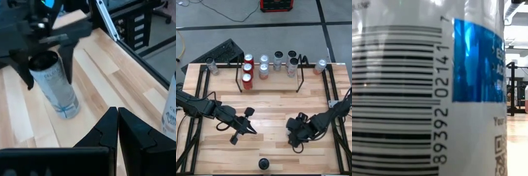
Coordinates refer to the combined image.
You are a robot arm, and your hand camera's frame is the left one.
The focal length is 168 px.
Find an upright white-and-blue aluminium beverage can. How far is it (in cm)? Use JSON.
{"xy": [54, 84], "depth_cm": 29.8}
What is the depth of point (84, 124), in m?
0.378
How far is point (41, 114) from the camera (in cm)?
41.1
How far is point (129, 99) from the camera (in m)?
0.411
